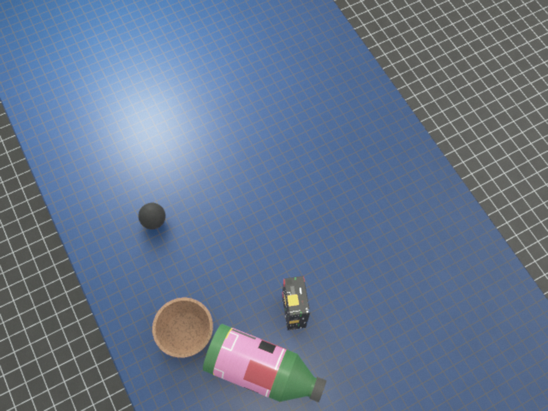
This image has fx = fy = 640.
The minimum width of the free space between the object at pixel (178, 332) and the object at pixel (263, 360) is 0.008 m.
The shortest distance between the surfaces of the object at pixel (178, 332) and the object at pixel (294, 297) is 0.101 m.
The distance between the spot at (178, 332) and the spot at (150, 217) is 0.170 m.
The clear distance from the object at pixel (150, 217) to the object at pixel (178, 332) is 0.116 m.
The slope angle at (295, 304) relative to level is 0°.
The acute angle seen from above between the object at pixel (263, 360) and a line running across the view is 21°.
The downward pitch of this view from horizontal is 67°.
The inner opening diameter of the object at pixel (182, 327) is 0.074 m.
